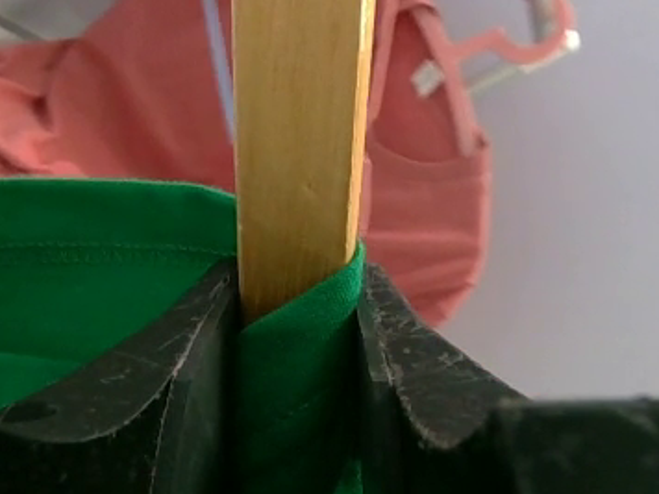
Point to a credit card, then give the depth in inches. Not in this picture.
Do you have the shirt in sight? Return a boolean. True
